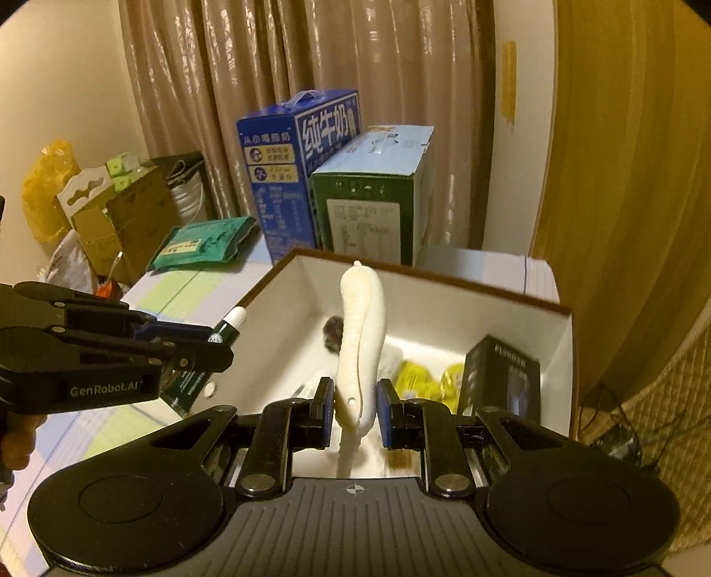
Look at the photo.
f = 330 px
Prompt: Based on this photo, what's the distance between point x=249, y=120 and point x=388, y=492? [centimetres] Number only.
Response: 43.6

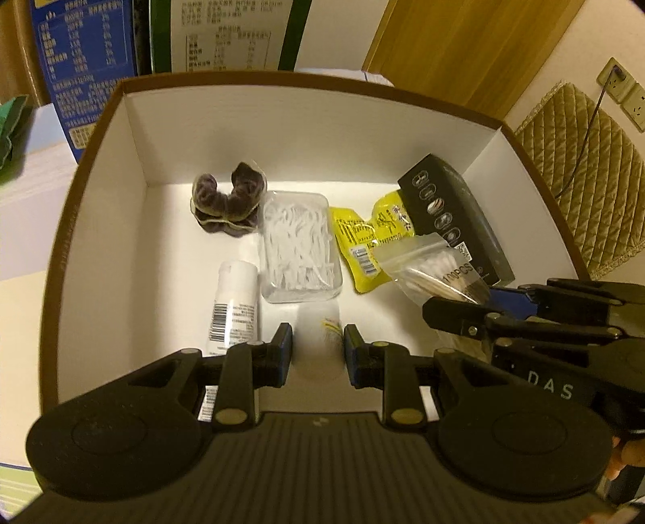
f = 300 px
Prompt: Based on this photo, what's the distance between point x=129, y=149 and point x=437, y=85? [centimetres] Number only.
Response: 57.3

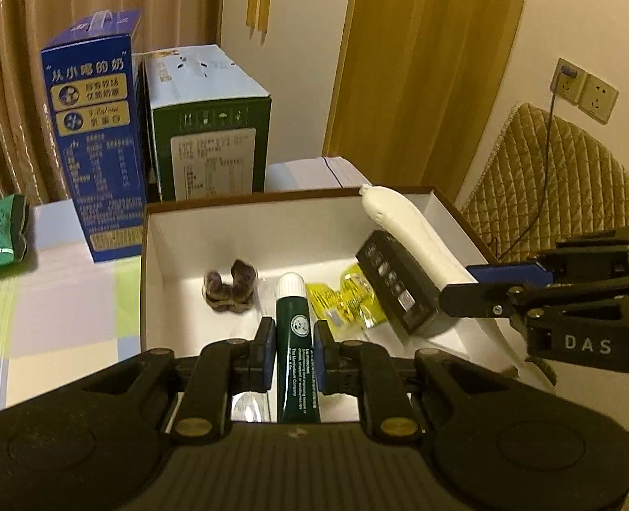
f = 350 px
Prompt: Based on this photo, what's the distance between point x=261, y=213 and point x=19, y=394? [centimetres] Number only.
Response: 34.1

